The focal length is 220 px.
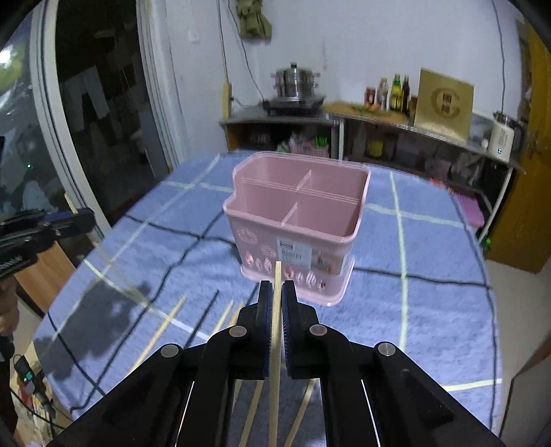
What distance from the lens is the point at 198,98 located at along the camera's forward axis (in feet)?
3.50

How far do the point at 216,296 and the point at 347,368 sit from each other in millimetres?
246

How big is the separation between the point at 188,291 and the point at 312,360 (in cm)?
26.0

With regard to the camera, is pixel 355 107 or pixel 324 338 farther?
pixel 355 107

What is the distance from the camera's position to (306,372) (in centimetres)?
6.4

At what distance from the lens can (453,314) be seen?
200 mm

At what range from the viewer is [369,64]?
41.54 inches

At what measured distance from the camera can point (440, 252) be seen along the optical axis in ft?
0.94

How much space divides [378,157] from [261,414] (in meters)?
1.48

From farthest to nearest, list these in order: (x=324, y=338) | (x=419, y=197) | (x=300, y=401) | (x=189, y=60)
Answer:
(x=189, y=60) > (x=419, y=197) > (x=300, y=401) > (x=324, y=338)

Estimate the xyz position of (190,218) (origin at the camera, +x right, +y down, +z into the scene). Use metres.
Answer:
(-0.170, -0.011, 0.417)

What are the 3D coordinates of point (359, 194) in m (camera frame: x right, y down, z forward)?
(0.096, -0.035, 0.240)

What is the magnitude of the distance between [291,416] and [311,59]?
1713 mm

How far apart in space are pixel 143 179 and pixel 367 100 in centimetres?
252.7

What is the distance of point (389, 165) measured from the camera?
1.27 meters

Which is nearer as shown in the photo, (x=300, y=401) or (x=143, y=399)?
(x=143, y=399)

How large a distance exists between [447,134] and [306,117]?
0.74 m

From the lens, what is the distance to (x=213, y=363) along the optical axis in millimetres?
59

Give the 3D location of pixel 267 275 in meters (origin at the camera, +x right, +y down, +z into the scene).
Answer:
(-0.010, 0.067, 0.280)

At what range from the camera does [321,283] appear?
0.24 meters

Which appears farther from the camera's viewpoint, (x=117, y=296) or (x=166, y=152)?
(x=166, y=152)

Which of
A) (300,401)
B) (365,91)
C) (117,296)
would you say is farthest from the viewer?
(365,91)

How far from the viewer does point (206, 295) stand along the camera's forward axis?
276mm
